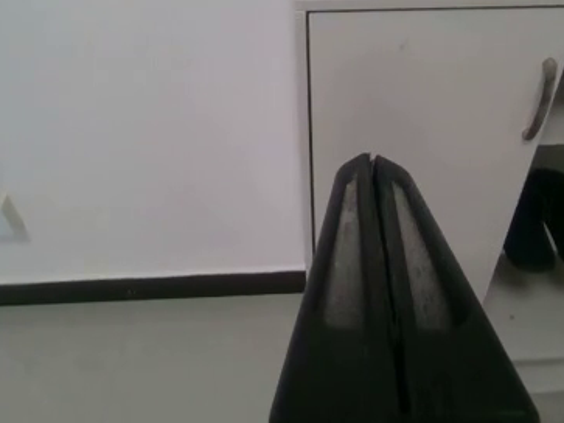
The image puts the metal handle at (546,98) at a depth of 47.4 centimeters.
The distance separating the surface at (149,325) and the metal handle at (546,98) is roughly 89.9 centimeters.
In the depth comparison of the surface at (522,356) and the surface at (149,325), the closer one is the surface at (522,356).
